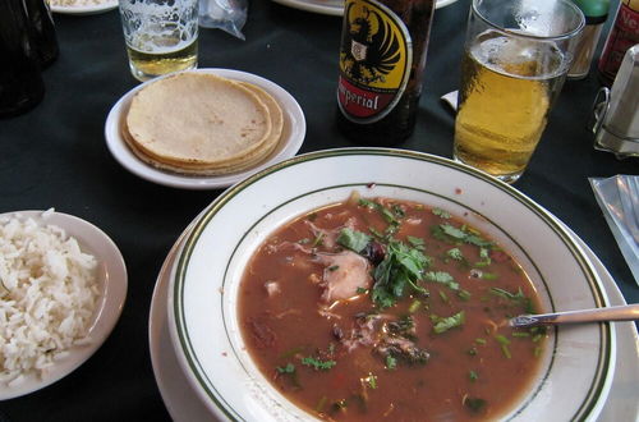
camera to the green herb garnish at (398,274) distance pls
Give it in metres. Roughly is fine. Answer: 0.62 metres
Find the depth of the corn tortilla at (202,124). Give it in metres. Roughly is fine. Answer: 0.77 metres
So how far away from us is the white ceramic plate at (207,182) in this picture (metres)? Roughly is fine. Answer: 0.71 metres
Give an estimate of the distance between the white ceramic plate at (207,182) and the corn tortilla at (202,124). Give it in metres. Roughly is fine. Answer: 0.07 metres
